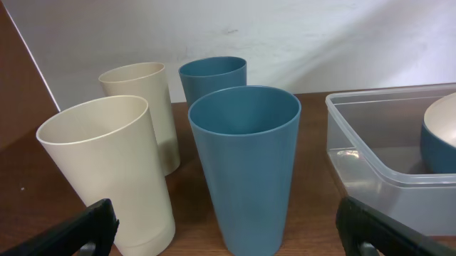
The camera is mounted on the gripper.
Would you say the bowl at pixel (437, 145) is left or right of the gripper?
I'd say right.
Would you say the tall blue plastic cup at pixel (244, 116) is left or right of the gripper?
I'd say right.
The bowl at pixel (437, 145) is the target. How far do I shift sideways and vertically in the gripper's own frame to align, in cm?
To center the bowl at pixel (437, 145) on the tool axis, the gripper moves 26 centimeters to the right and 7 centimeters down.
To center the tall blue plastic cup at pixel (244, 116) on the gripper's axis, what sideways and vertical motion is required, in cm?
It's 2 centimeters to the right and 2 centimeters down in the gripper's frame.
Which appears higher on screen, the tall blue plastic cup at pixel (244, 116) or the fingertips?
In the 2D image, the tall blue plastic cup at pixel (244, 116) appears higher than the fingertips.
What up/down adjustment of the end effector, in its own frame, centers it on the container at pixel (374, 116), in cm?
The TCP, moving up or down in gripper coordinates to center on the container at pixel (374, 116), needs to go 7 centimeters down.
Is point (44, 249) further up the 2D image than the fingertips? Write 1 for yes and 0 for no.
0.
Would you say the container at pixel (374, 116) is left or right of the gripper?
I'd say right.
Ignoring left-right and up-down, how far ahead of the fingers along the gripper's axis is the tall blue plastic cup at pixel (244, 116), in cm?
Approx. 15 centimeters.
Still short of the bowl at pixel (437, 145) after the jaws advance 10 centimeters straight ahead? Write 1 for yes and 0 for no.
1
